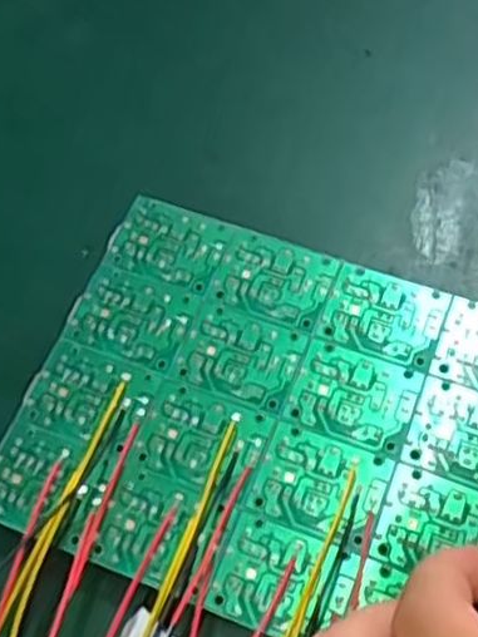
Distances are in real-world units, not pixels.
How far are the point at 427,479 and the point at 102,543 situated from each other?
0.285 ft

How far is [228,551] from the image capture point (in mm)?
233

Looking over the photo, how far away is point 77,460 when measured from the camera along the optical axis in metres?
0.249

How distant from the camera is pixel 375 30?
30.7 cm

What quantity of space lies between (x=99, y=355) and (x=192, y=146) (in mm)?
85

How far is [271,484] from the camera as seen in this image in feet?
0.780

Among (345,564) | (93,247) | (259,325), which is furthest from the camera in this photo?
(93,247)

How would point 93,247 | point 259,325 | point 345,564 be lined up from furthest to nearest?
point 93,247
point 259,325
point 345,564

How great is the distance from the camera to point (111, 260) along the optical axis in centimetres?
27.1

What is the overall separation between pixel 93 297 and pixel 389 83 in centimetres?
12.7

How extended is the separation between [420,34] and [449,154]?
0.056 m

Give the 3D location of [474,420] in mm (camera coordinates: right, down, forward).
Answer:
(65, 28, 234)

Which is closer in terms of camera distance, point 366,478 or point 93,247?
point 366,478

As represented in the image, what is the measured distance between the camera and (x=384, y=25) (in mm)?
308

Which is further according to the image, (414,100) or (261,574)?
(414,100)

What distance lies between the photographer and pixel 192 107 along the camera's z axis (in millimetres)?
307

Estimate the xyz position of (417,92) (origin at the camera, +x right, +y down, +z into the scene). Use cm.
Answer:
(6.3, -8.1, 29.6)

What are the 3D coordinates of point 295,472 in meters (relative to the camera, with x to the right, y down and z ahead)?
(0.016, 0.041, 0.238)

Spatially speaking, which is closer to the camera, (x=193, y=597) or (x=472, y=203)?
(x=193, y=597)

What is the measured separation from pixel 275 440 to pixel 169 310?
5.1 centimetres

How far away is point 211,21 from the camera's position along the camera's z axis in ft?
1.061

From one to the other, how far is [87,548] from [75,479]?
0.018 m

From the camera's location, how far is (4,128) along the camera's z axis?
1.020 feet
